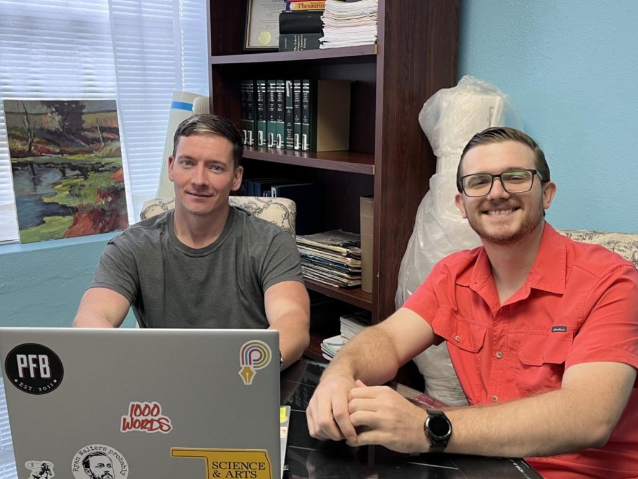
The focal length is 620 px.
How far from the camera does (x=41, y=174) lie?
8.75ft

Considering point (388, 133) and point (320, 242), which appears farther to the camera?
point (320, 242)

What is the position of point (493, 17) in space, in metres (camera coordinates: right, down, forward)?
(0.59, -0.75, 2.09)

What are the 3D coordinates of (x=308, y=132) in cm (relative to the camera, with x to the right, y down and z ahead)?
(-4, -43, 250)

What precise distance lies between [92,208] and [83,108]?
44 centimetres

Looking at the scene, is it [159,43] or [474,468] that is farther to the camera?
[159,43]

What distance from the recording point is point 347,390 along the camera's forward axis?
1.08 meters

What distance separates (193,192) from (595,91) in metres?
1.23

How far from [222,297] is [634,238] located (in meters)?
1.10

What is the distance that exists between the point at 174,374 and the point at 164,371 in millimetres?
13

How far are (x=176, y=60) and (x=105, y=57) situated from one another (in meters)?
0.35

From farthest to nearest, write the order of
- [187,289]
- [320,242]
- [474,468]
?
[320,242]
[187,289]
[474,468]

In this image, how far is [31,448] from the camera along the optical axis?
2.85ft

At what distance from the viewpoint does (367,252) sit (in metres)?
2.28

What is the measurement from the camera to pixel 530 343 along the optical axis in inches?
51.1

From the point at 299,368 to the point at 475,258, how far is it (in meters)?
0.48

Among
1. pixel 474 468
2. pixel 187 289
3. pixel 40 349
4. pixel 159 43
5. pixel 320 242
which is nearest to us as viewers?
pixel 40 349

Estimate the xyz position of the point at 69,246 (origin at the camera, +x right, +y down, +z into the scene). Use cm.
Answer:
(-107, 3, 268)

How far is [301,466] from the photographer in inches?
39.4

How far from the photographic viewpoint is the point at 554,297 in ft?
4.23

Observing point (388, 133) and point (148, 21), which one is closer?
point (388, 133)

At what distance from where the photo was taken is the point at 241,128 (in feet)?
9.35

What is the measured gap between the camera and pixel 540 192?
135 cm
